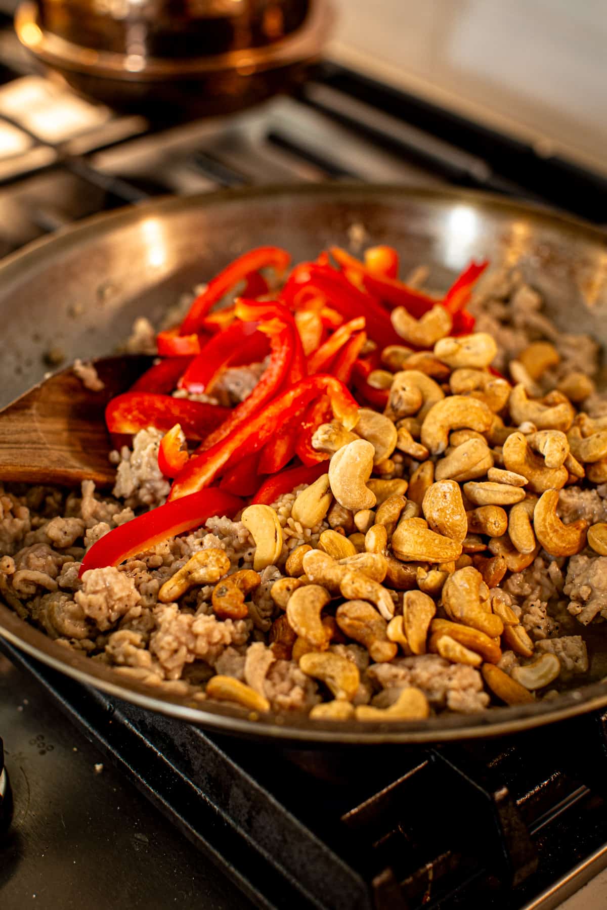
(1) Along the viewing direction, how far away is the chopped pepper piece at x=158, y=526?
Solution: About 43.7 centimetres.
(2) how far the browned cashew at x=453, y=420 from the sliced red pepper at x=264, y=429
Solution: About 6.8 centimetres.
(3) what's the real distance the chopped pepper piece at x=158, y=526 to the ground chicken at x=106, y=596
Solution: About 3.7 centimetres.
